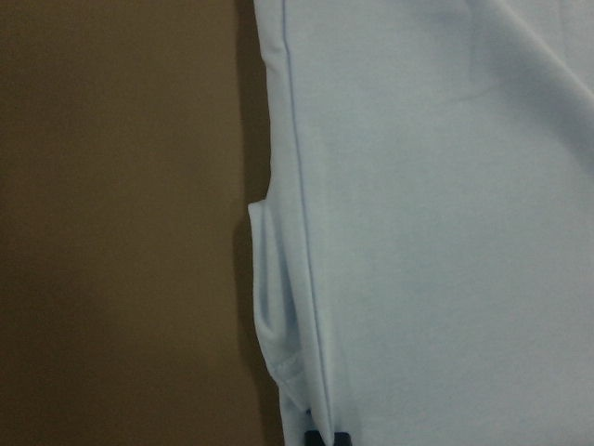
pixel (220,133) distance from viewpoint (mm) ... 167
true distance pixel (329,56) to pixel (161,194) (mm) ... 88
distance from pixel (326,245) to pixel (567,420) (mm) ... 125
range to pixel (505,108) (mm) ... 188
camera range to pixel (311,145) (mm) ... 173
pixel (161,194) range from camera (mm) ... 161
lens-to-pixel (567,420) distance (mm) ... 178
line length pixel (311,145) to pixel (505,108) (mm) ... 89
